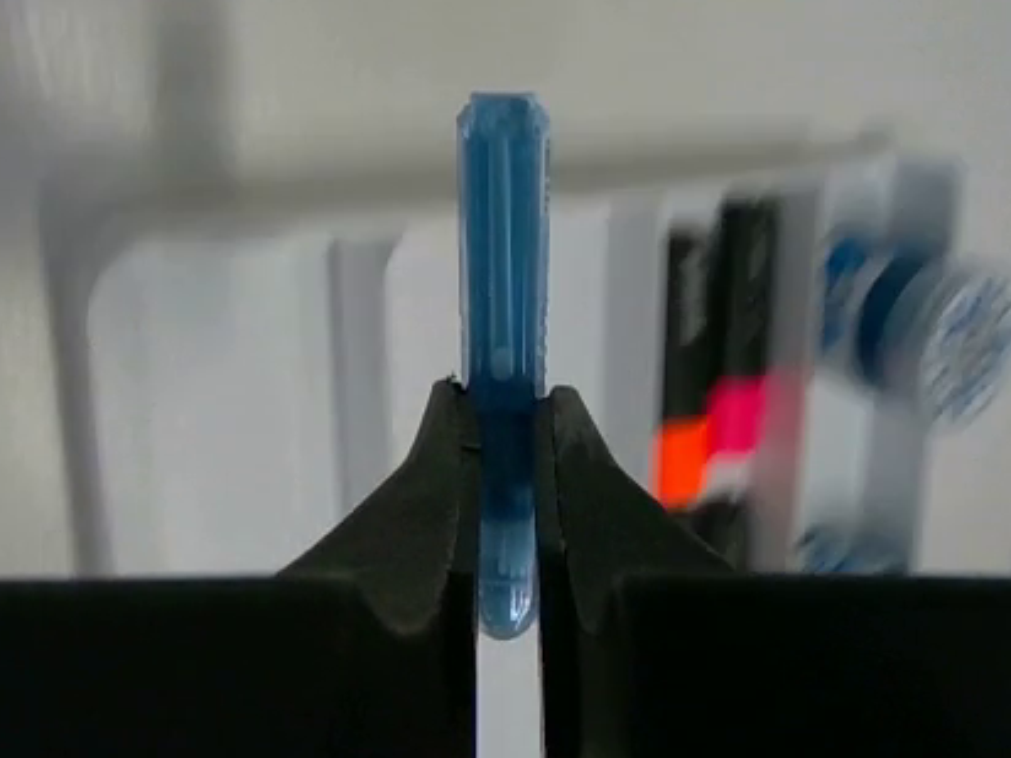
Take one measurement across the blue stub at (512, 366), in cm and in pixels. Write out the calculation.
Physical size ≈ 1.1 cm
Edges: (465, 366), (543, 366)
Size in pixels = 543 - 465 = 78 px
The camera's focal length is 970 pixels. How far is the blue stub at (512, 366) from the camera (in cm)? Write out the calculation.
Distance from the camera = focal length * physical size / size in pixels = 970 * 1.1 / 78 = 13.7 cm
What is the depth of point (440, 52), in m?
0.303
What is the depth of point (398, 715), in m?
0.052
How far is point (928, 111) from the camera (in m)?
0.436
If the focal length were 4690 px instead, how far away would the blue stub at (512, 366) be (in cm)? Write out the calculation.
Distance from the camera = focal length * physical size / size in pixels = 4690 * 1.1 / 78 = 66.1 cm
